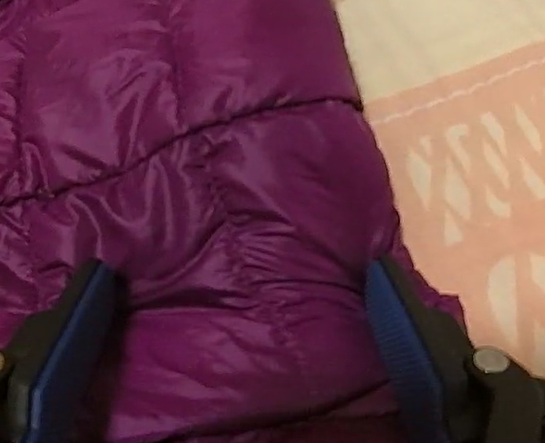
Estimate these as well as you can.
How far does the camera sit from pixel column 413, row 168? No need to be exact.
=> about 133 millimeters
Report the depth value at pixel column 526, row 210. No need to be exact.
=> about 121 millimeters
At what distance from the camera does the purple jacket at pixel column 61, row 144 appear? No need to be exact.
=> about 135 millimeters
